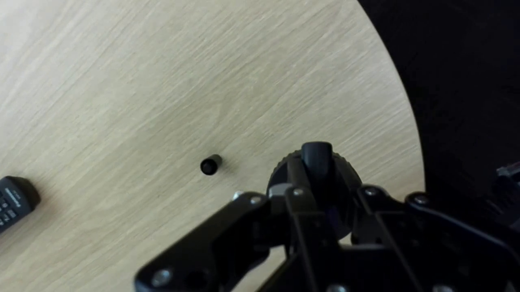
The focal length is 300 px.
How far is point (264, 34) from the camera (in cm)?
29.6
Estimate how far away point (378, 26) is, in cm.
99.3
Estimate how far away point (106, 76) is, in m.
0.33
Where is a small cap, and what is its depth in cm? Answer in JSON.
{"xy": [210, 164], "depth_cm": 30.3}
